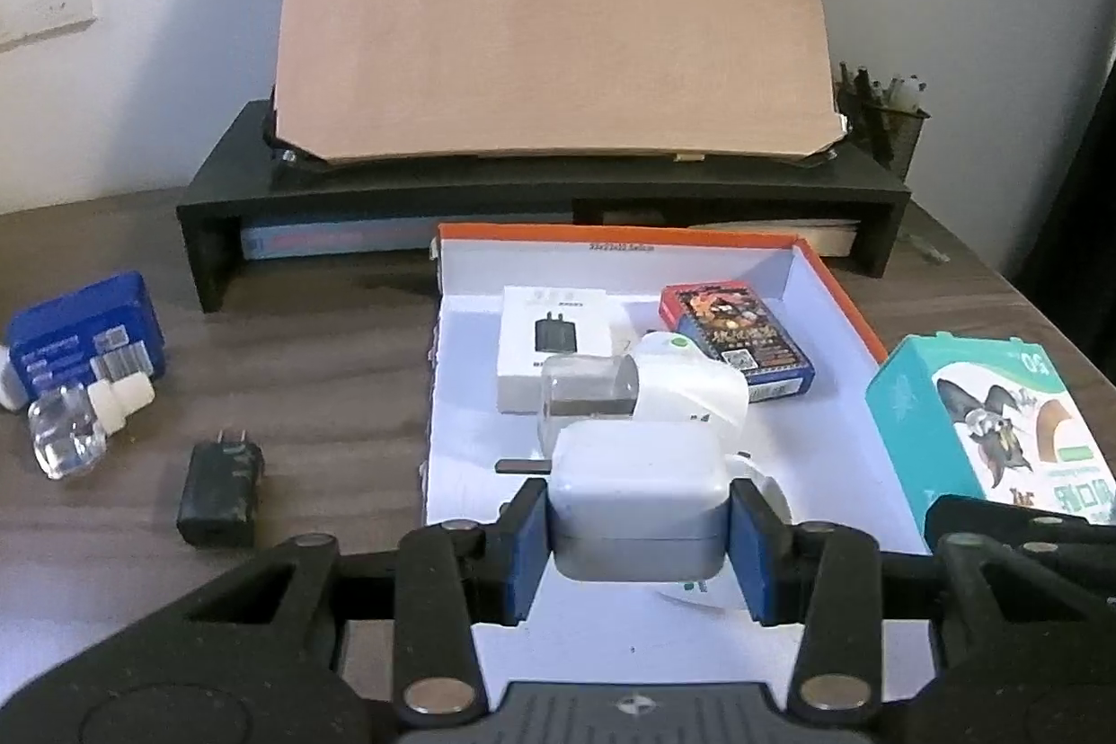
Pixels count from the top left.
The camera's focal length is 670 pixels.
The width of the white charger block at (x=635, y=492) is 0.037 meters.
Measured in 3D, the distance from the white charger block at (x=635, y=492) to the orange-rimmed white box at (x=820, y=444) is 0.224 meters.
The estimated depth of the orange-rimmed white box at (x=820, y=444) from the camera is 0.338 meters.
